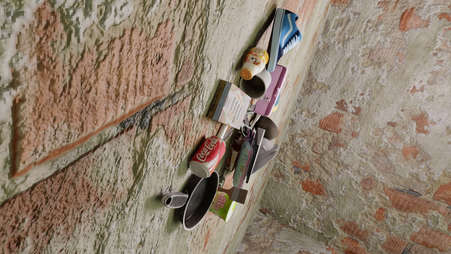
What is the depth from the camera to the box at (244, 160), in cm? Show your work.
Edge pixels: (248, 140), (235, 187)
True size across the view ≈ 18.2 cm
Size in the image = sqrt((248 - 235)^2 + (187 - 140)^2) = 49 px
Focal length ≈ 320 px
Distance from the camera = focal length * true size / size in the image = 320 * 18.2 / 49 = 118.9 cm
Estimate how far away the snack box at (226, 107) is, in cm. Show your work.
Edge pixels: (237, 86), (222, 123)
True size across the view ≈ 10.9 cm
Size in the image = sqrt((237 - 222)^2 + (123 - 86)^2) = 40 px
Distance from the camera = focal length * true size / size in the image = 320 * 10.9 / 40 = 87.2 cm
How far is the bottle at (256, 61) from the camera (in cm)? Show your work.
Edge pixels: (264, 49), (242, 78)
True size across the view ≈ 10.3 cm
Size in the image = sqrt((264 - 242)^2 + (78 - 49)^2) = 36 px
Distance from the camera = focal length * true size / size in the image = 320 * 10.3 / 36 = 91.6 cm
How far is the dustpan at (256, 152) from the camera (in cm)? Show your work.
Edge pixels: (261, 128), (246, 183)
True size across the view ≈ 21.6 cm
Size in the image = sqrt((261 - 246)^2 + (183 - 128)^2) = 57 px
Distance from the camera = focal length * true size / size in the image = 320 * 21.6 / 57 = 121.3 cm
